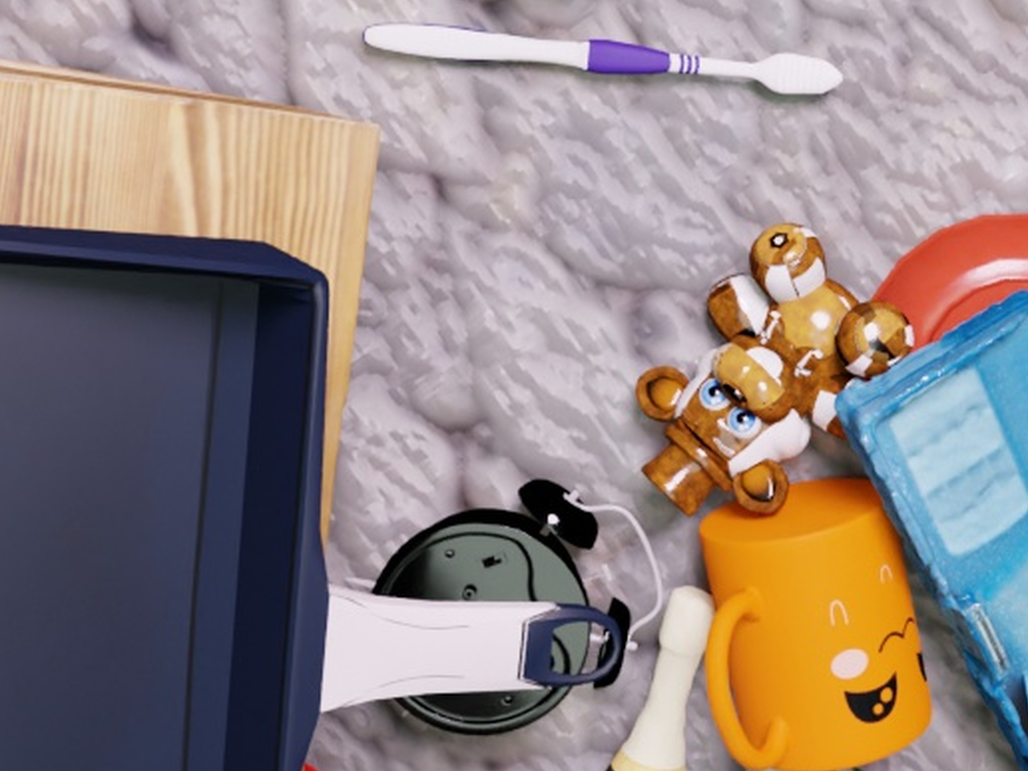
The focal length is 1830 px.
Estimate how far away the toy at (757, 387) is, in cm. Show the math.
Opposite edges: (841, 285), (664, 495)
Real span ≈ 10.8 cm
Apparent span = √((841 - 664)² + (495 - 285)²) = 275 px
Depth = focal length × real span / apparent span = 1830 × 10.8 / 275 = 71.9 cm
